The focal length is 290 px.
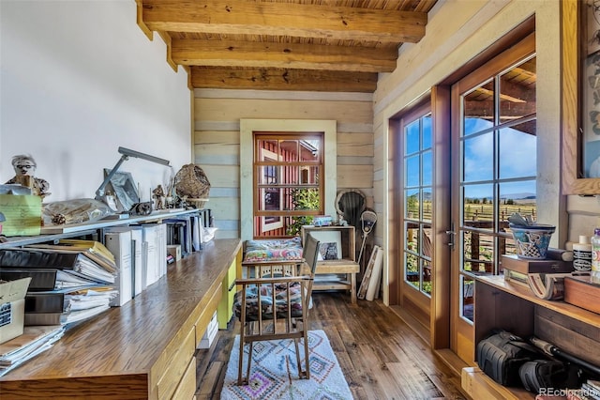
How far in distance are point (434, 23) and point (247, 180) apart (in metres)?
2.39

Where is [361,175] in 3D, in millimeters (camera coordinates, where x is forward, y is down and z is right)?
(3588, -312, 772)

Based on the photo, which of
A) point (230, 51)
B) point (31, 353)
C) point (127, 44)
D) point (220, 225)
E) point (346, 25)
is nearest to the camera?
point (31, 353)

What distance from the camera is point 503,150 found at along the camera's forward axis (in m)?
1.71

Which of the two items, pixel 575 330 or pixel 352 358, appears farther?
pixel 352 358

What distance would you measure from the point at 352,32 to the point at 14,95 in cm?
219

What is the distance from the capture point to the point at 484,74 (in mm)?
1836

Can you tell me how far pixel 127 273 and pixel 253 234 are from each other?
2347 millimetres

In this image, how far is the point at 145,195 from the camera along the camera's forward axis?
88.6 inches

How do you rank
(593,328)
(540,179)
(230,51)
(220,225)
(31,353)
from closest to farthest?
(31,353) → (593,328) → (540,179) → (230,51) → (220,225)

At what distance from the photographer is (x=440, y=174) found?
2188 mm

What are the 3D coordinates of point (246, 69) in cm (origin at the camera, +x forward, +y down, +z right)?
(337, -154, -64)

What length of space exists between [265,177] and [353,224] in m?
1.25

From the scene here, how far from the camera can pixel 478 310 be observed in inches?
47.7

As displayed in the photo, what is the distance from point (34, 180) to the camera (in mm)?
1057

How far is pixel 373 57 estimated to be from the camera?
9.61 ft

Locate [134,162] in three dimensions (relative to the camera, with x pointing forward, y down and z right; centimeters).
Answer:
(207, -27, -120)

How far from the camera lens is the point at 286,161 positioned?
3.62 metres

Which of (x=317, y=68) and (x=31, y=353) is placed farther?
(x=317, y=68)

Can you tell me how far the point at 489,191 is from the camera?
1.83 m

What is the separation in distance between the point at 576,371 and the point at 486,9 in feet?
5.89

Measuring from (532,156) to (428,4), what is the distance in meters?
1.51

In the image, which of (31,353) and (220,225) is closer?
(31,353)
